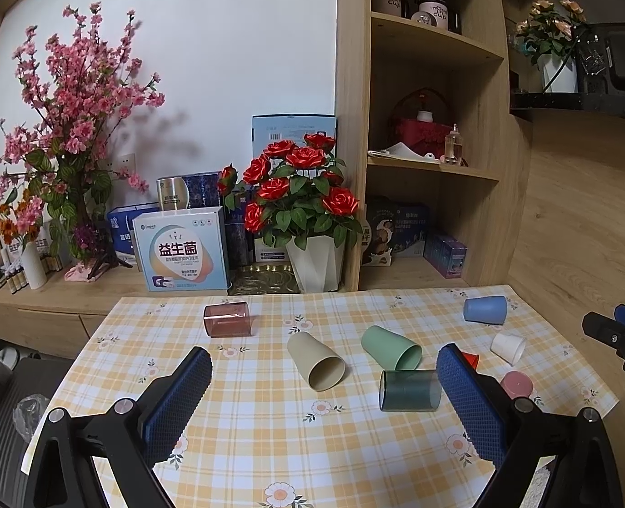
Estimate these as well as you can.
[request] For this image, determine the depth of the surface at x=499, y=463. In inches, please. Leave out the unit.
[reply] 1.9
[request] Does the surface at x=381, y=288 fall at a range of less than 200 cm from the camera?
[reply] Yes.
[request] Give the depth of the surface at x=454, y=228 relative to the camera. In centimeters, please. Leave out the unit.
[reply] 90.7
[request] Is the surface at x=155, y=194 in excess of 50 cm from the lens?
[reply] Yes.
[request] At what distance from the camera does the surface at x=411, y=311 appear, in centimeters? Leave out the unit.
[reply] 65.7
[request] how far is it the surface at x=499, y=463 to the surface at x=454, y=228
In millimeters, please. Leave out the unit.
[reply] 984
